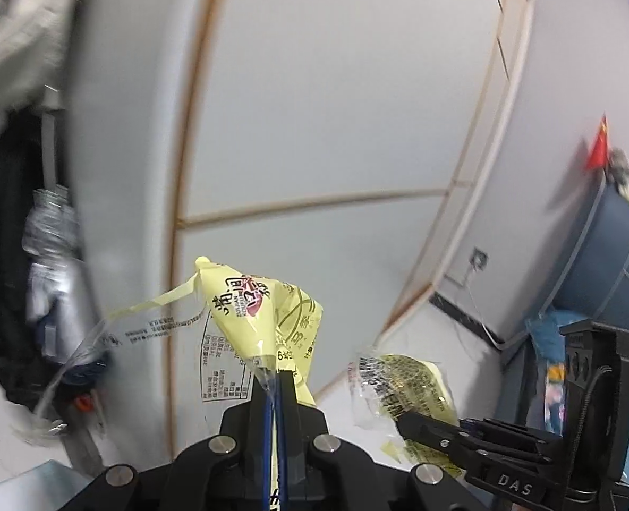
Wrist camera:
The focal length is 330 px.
Query: Camera-wise, the bag @ <5, 283> or pixel <340, 462>, which is closer? Tell me briefly.
Result: Pretty sure it's pixel <340, 462>.
Query: How much distance separates the camera from pixel <306, 434>? Tell me briefly.
Result: I'd say 8.2 cm.
Query: i need the depth for pixel <132, 137>
Tell me briefly.
Result: Somewhere near 20.1 cm.
Query: Compare pixel <329, 128> with pixel <244, 187>: which one is closer to the camera? Tell me briefly.
Result: Pixel <244, 187> is nearer the lens.
